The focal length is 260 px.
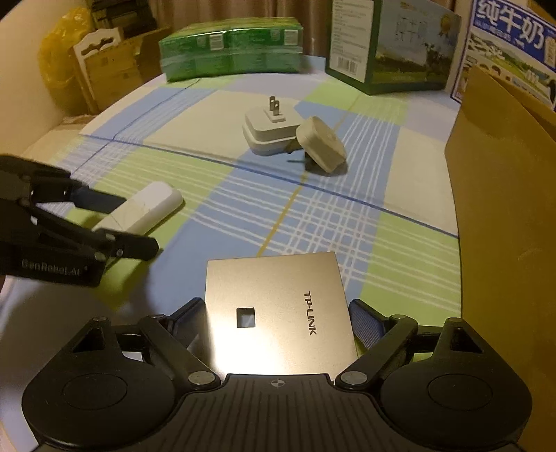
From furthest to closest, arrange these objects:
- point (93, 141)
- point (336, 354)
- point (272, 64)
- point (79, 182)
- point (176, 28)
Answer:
1. point (176, 28)
2. point (272, 64)
3. point (93, 141)
4. point (79, 182)
5. point (336, 354)

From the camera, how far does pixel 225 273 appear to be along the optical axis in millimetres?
150

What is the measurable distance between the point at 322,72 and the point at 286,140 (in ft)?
0.974

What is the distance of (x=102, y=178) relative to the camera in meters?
0.250

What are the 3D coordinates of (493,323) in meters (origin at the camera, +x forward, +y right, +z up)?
(0.105, 0.124, -0.047)

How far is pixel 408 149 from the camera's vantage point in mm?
270

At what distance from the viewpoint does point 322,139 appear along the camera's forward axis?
0.210m

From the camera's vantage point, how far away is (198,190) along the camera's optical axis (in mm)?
229

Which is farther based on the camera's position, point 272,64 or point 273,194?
point 272,64

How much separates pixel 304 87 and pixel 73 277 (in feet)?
1.352

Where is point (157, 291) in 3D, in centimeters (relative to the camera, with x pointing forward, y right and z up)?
(16.8, -8.4, -3.6)

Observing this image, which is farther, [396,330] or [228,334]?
[228,334]

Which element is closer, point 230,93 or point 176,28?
point 230,93

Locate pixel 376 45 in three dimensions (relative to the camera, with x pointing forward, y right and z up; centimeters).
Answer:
(28.8, 14.9, 29.4)

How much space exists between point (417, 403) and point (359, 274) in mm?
135

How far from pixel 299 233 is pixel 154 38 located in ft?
3.806

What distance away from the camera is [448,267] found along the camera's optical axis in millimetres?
176

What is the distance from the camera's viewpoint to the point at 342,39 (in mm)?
334

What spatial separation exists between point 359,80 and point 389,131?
144 mm

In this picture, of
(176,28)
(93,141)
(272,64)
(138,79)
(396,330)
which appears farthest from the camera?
(176,28)

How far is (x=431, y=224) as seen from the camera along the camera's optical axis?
203 millimetres

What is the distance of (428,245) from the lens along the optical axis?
0.622ft

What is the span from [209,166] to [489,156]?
25.8cm
